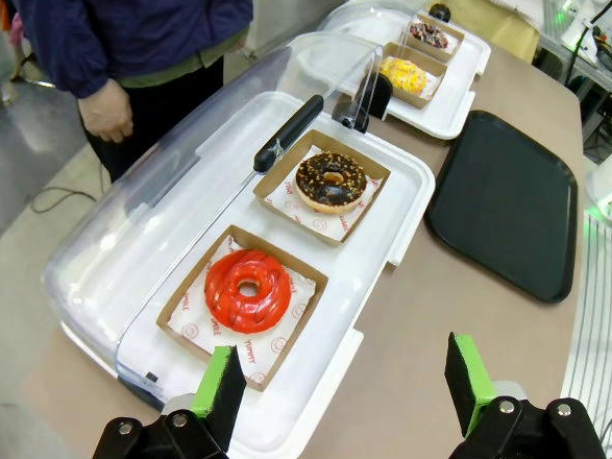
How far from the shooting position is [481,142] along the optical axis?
0.62 meters

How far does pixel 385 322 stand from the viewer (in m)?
0.43

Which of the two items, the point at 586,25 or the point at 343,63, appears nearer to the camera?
the point at 343,63

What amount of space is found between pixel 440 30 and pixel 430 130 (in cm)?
36.6

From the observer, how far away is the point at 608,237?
2.346 feet

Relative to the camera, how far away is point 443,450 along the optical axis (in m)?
0.35

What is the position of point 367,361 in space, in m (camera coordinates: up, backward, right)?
(-0.147, -0.400, 0.068)

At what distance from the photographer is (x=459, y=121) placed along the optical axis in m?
0.60

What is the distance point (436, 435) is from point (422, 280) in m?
0.19

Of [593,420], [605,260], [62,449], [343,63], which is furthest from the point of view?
[62,449]

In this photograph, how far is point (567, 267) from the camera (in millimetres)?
499

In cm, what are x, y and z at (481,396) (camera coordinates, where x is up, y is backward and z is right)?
(-4.8, -9.3, 5.0)

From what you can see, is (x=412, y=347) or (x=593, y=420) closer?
(x=412, y=347)

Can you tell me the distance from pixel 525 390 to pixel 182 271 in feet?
1.47

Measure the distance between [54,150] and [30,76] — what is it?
0.82 metres

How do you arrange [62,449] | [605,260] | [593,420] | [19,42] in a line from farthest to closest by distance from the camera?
[19,42] > [62,449] > [605,260] > [593,420]

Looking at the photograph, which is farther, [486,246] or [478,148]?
[478,148]

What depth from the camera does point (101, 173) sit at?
1.63 m

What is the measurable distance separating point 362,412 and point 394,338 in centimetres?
9.5

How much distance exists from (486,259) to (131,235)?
0.47 meters

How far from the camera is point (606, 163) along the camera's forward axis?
0.73 meters

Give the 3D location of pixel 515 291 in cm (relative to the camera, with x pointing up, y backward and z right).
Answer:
(-8.6, -46.8, 29.2)

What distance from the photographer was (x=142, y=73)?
601 millimetres
